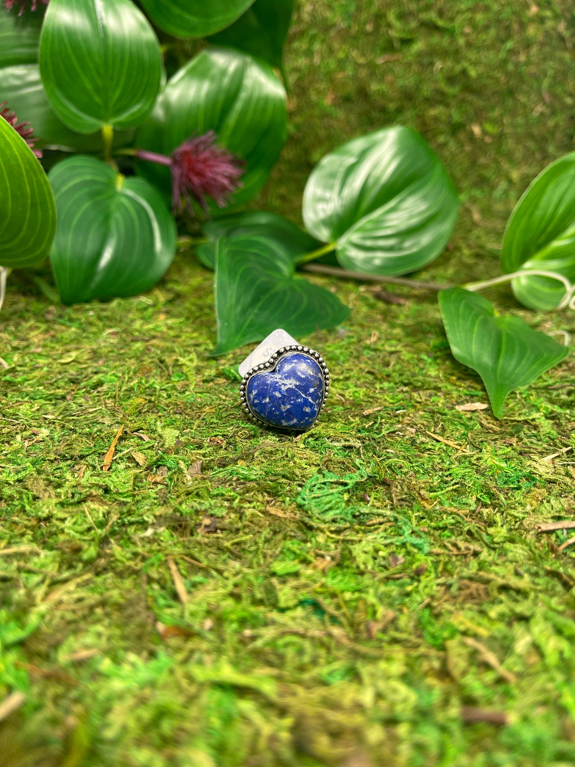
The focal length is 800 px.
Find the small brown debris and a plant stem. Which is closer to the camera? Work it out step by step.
Small brown debris: at (489, 658), depth ≈ 16.1 cm
Plant stem: at (373, 278), depth ≈ 30.7 cm
Depths: 16.1 < 30.7
Closer: small brown debris
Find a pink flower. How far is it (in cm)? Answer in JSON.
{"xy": [201, 172], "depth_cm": 28.5}
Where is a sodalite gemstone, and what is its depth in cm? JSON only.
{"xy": [287, 393], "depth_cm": 20.8}
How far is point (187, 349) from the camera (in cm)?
25.5
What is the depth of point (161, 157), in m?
0.289
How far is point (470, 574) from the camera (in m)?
0.179
